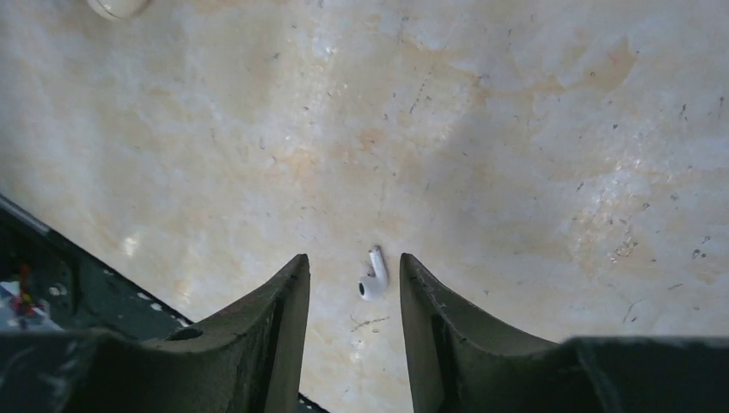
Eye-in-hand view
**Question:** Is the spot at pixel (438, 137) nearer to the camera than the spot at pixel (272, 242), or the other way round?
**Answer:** the spot at pixel (438, 137)

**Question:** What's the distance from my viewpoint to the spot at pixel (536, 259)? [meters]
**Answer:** 0.188 meters

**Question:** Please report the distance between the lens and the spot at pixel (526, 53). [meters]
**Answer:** 0.162 meters

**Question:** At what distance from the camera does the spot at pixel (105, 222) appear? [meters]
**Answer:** 0.323 meters

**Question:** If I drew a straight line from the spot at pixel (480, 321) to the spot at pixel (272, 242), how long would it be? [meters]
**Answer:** 0.192 meters

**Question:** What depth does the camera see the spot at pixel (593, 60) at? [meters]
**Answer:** 0.153 meters

